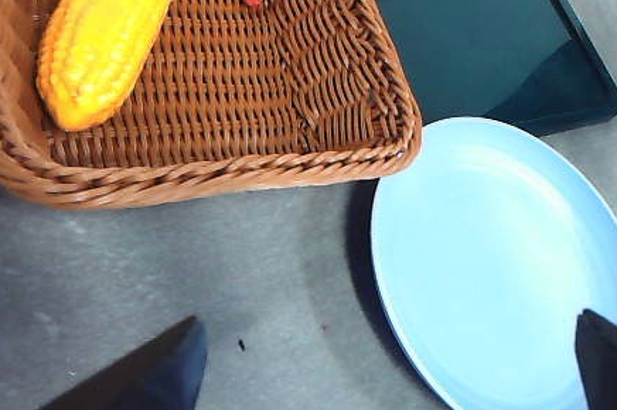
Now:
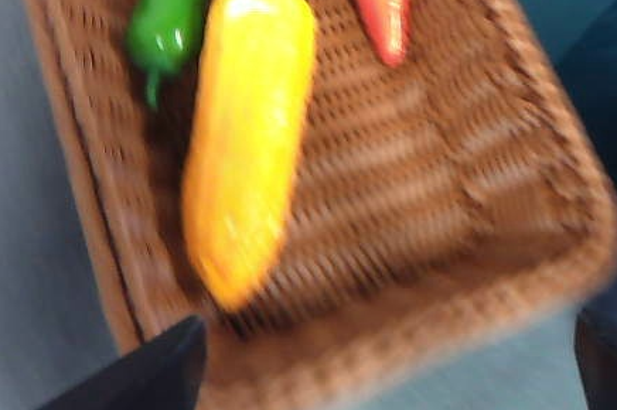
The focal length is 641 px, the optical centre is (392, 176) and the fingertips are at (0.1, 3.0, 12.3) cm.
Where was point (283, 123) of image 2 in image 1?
out of view
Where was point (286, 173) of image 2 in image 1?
[148, 34]
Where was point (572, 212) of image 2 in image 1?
[388, 125]
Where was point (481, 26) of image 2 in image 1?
out of view
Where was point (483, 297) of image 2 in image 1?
[308, 160]
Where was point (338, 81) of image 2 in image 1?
[203, 7]
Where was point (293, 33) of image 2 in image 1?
out of view
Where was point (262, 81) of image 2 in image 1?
out of view
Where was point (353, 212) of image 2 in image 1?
[200, 107]
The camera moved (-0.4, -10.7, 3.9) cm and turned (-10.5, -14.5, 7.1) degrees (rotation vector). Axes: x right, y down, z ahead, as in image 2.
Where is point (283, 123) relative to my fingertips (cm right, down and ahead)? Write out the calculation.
In image 1: out of view, so can't triangulate
Estimated depth ≈ 26.2 cm
Right of the camera = (x − centre x) × depth ÷ focal length = (283 − 392) × 26.2 ÷ 641 = -4.5 cm
Down from the camera = (y − centre y) × depth ÷ focal length = (123 − 176) × 26.2 ÷ 641 = -2.2 cm
Offset = (right, down, depth) − fingertips = (-4.5, -2.2, 26.2) − (0.1, 3.0, 12.3) = (-4.6, -5.2, 13.9) cm
Between the fingers? no
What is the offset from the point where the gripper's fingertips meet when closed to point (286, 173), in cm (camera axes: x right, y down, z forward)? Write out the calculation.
In image 1: (148, 34)
Lens distortion: small
Corrected for the turn = (148, 34) rotated by (10.5, 14.5, -7.1) degrees = (290, -60)
Shift in y = -60 − 173 = -233 px
Pixels from centre = -60 − 176 = -236 px
Depth = (focal length × move down − pixels from centre × move ahead) ÷ shift = (641 × (-10.7) − (-236) × 3.9) ÷ (-233) = (-6858.7 − (-920.4)) ÷ (-233) = -5938.3 ÷ (-233) = 25.5 cm
Right of the camera = (x − centre x) × depth ÷ focal length = (286 − 392) × 25.5 ÷ 641 = -4.2 cm
Down from the camera = (y − centre y) × depth ÷ focal length = (173 − 176) × 25.5 ÷ 641 = -0.1 cm
Offset = (right, down, depth) − fingertips = (-4.2, -0.1, 25.5) − (0.1, 3.0, 12.3) = (-4.3, -3.1, 13.2) cm
Between the fingers? no
